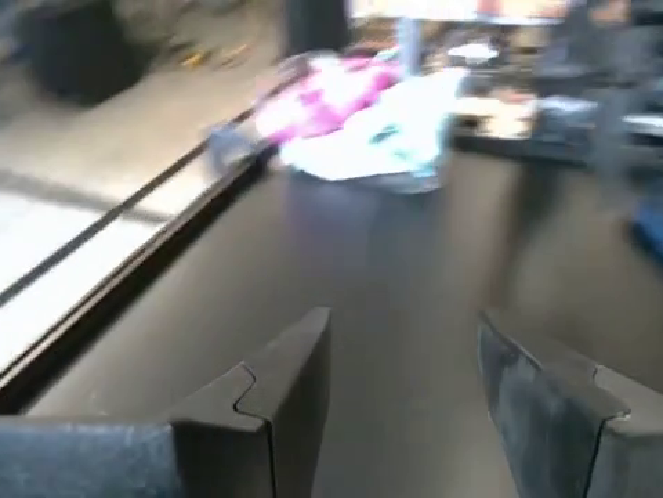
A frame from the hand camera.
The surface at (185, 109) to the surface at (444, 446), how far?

3259 mm.

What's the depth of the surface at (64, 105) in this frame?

3388 mm.

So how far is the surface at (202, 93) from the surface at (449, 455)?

3511 mm.

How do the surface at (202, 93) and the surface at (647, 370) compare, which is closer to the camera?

The surface at (647, 370).

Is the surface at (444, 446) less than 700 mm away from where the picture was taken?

Yes.

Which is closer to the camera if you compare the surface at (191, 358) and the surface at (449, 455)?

The surface at (449, 455).

